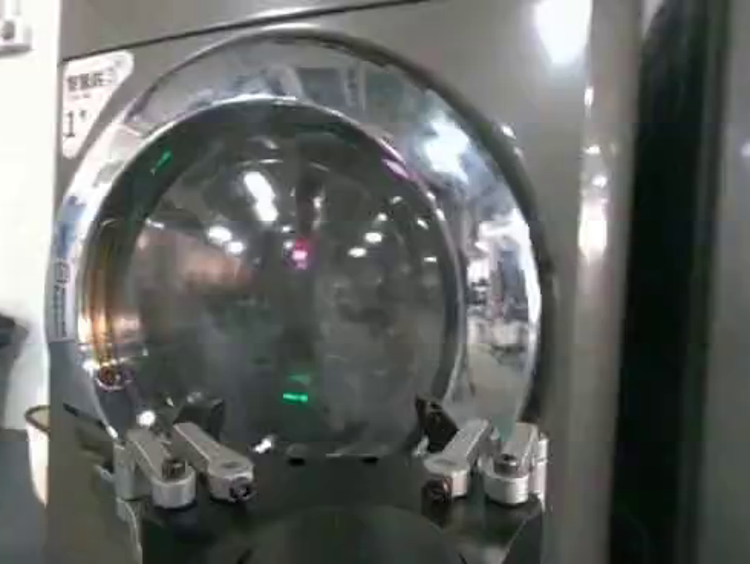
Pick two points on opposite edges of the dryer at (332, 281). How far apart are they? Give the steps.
Physical size ≈ 60.7 cm
Edges: (49, 281), (622, 281)
Size in pixels = 622 − 49 = 573 px
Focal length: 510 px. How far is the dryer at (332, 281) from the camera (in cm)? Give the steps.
Depth = focal length × physical size ÷ size in pixels = 510 × 60.7 ÷ 573 = 54.0 cm
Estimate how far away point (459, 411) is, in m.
0.475
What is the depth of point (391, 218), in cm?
53.3
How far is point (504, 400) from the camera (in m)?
0.460
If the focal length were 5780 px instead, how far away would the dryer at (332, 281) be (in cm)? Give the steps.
Depth = focal length × physical size ÷ size in pixels = 5780 × 60.7 ÷ 573 = 612.3 cm
